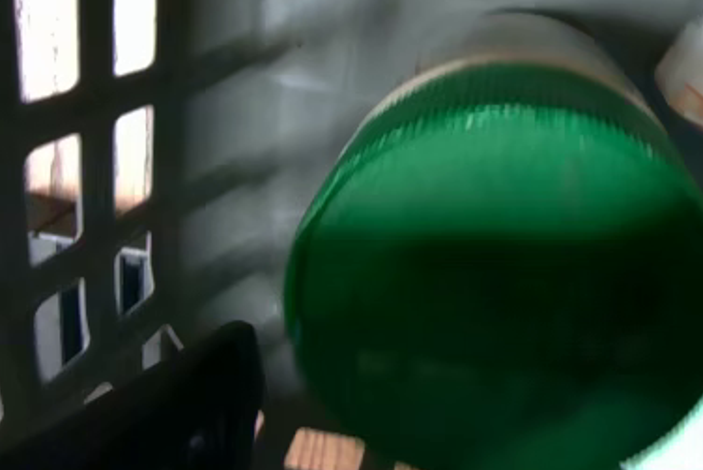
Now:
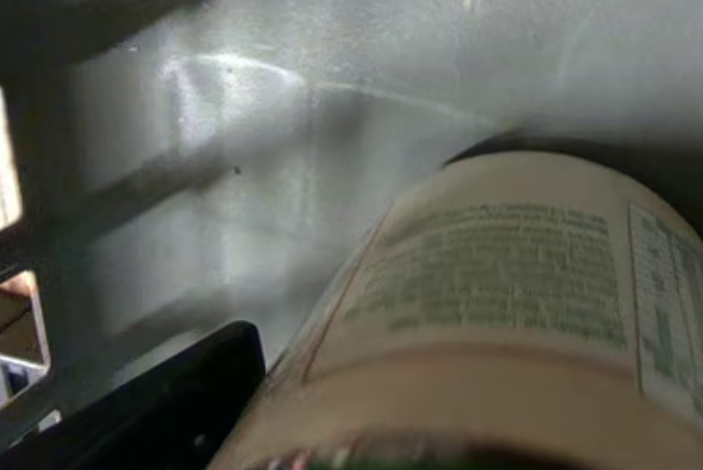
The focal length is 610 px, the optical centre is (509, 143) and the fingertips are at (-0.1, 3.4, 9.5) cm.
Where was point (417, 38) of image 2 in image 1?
out of view
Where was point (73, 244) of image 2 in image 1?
[177, 98]
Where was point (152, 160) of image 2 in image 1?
[236, 38]
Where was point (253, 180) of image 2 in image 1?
[309, 53]
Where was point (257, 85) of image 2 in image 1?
out of view
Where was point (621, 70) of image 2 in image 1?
out of view
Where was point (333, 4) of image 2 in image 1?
out of view
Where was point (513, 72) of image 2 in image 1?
out of view
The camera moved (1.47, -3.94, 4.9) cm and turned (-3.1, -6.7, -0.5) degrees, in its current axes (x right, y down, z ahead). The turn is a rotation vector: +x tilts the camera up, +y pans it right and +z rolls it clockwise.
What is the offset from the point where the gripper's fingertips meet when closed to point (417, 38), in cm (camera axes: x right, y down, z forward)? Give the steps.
Same point in image 1: out of view, so can't triangulate
Estimated depth ≈ 9.7 cm
Right of the camera = (x - centre x) × depth / focal length = (417 - 509) × 9.7 / 610 = -1.5 cm
Down from the camera = (y - centre y) × depth / focal length = (38 - 143) × 9.7 / 610 = -1.7 cm
From the fingertips = (right, down, depth) - fingertips = (-1.5, -1.7, 9.7) - (-0.1, 3.4, 9.5) = (-1.4, -5.1, 0.2) cm
Between the fingers? no
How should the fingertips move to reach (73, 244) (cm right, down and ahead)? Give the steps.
Same point in image 1: (177, 98)
Lens distortion: small
Without the rotation = (177, 98) rotated by (3.1, 6.7, 0.5) degrees = (263, 65)
Shift in x = 263 - 73 = 190 px
Pixels from centre = 263 - 509 = -246 px
Depth = (focal length × move right - pixels from centre × move ahead) / shift = (610 × 1.47 - (-246) × 4.9) / 190 = (896.7 - (-1205.4)) / 190 = 2102.1 / 190 = 11.1 cm
Right of the camera = (x - centre x) × depth / focal length = (73 - 509) × 11.1 / 610 = -7.9 cm
Down from the camera = (y - centre y) × depth / focal length = (244 - 143) × 11.1 / 610 = 1.8 cm
From the fingertips = (right, down, depth) - fingertips = (-7.9, 1.8, 11.1) - (-0.1, 3.4, 9.5) = (-7.8, -1.6, 1.6) cm
Between the fingers? no
